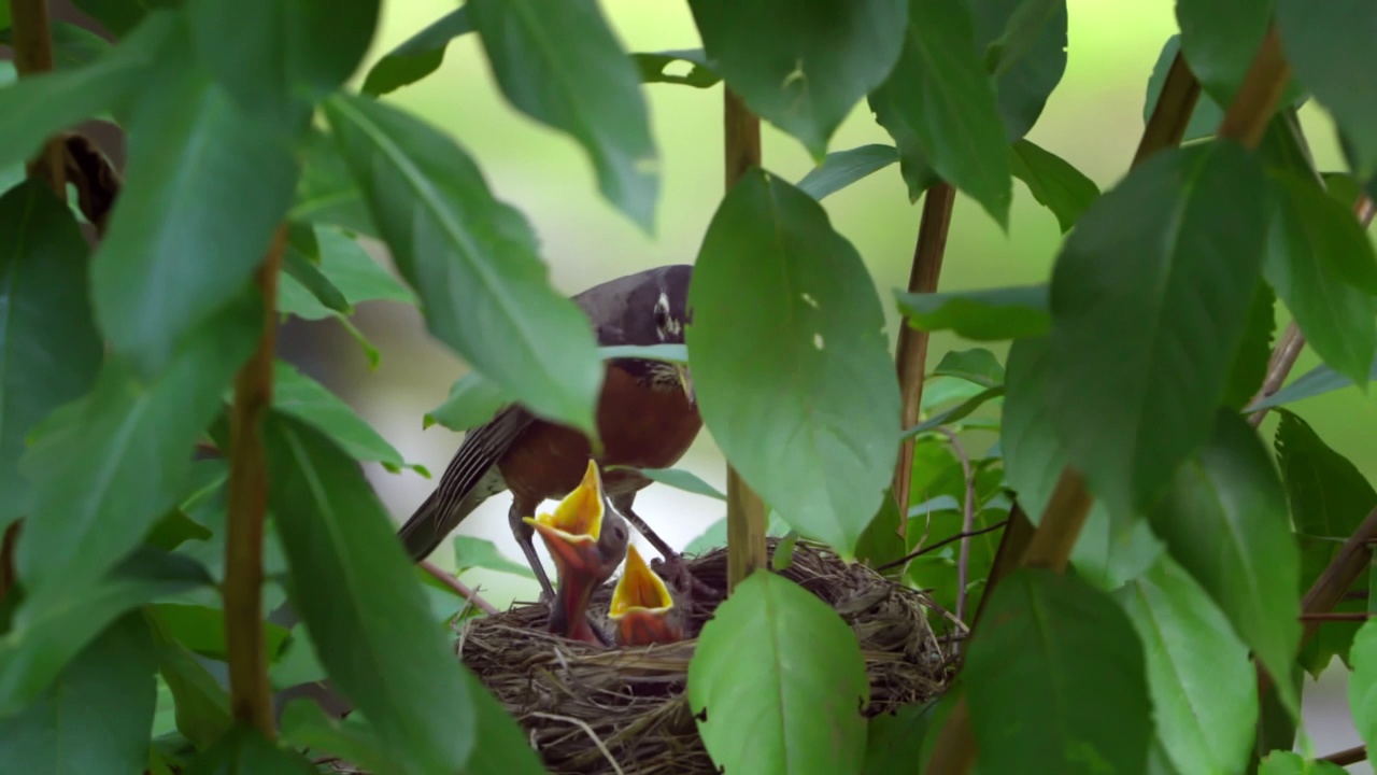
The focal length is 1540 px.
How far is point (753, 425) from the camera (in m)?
0.404
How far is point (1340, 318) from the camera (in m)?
0.407
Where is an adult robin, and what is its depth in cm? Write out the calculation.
Location: (561, 450)
Edge pixels: (417, 560), (690, 276)
Span in the image = sqrt((690 - 417)**2 + (560 - 276)**2) = 394 px
Real span ~ 18.5 cm
Depth = focal length * real span / span in the image = 1540 * 18.5 / 394 = 72.3 cm
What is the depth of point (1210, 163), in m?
0.354
